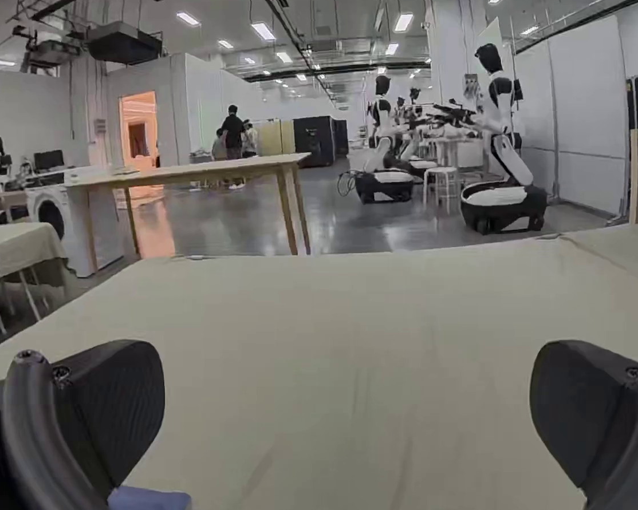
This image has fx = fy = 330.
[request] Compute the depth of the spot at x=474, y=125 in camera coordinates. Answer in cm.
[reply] 204.1 cm, roughly.
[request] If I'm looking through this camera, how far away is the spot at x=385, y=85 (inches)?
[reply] 134.8 in or so.
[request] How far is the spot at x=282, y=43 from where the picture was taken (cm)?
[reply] About 717.8 cm from the camera.
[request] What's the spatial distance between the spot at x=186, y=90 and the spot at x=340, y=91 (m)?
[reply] Looks like 3.721 m.
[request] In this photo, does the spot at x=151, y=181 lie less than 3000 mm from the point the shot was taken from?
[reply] yes
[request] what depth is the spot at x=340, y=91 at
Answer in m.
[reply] Approximately 7.294 m.
